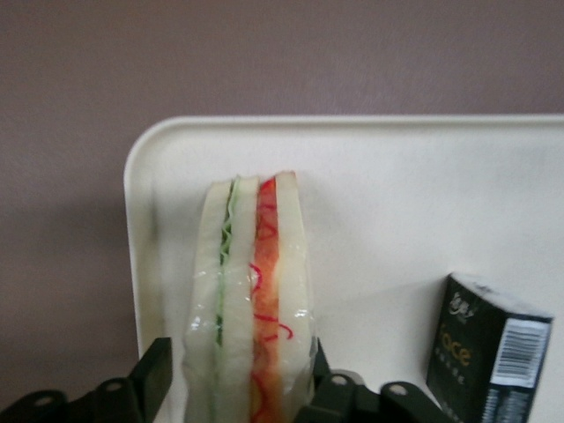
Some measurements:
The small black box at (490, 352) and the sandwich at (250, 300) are 120 mm apart.
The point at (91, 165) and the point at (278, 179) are 105 mm apart.
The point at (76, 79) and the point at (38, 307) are 132 mm apart.
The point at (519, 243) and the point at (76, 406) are 232 mm apart.
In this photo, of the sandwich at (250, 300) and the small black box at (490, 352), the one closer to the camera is the sandwich.
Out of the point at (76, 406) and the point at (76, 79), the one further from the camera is the point at (76, 79).
